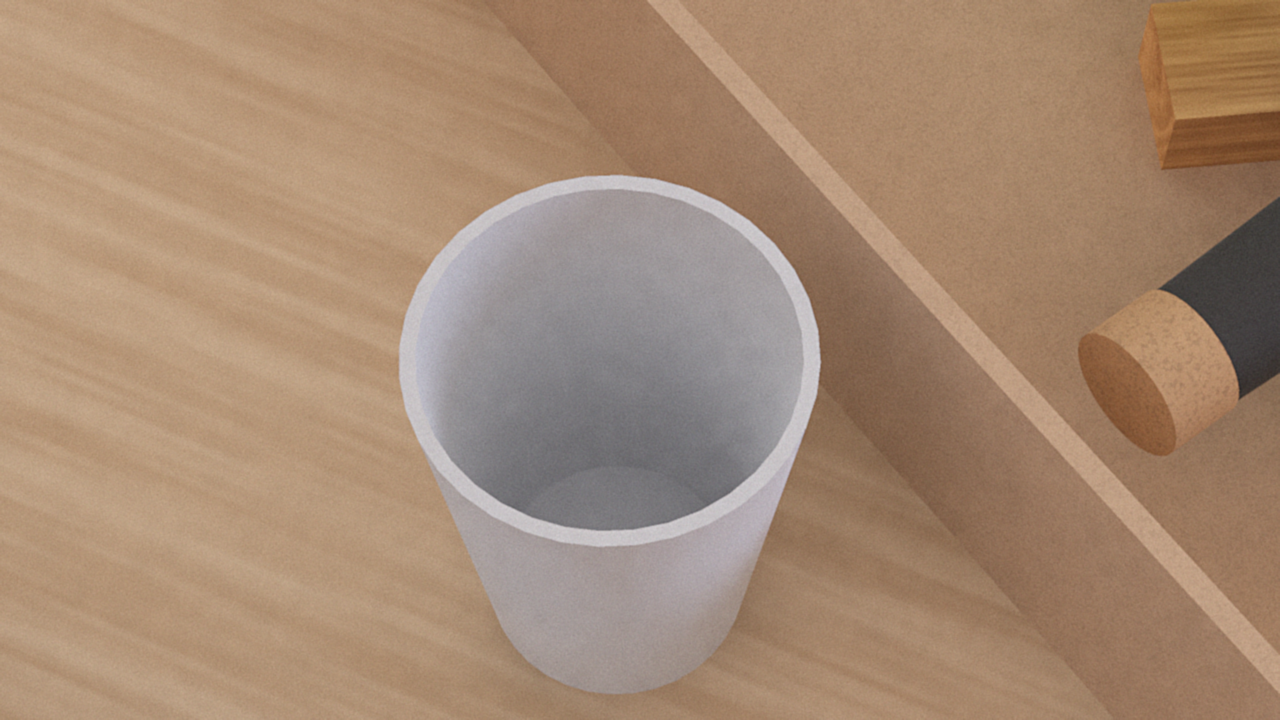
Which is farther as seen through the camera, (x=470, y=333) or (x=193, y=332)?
(x=193, y=332)

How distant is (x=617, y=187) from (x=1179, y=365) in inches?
4.82

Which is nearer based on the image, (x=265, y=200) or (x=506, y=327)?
(x=506, y=327)

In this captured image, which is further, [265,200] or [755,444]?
[265,200]

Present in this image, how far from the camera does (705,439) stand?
2.023ft

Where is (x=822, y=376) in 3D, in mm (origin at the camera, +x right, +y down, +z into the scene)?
(40, 4, 649)

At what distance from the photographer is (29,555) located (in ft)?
2.08

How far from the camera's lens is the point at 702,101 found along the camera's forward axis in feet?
2.02

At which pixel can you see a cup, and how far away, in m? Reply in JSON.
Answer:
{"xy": [611, 417], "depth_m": 0.623}

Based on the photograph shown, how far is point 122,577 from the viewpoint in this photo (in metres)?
0.63

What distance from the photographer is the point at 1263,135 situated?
66.6cm

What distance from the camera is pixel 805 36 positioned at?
693mm

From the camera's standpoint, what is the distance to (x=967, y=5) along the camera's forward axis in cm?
69.7

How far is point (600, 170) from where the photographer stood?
0.68m

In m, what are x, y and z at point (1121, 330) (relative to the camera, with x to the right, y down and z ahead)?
(0.098, -0.006, 0.597)

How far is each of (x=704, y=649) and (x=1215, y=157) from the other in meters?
0.17

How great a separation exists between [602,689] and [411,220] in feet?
0.41

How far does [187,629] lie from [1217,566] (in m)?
0.22
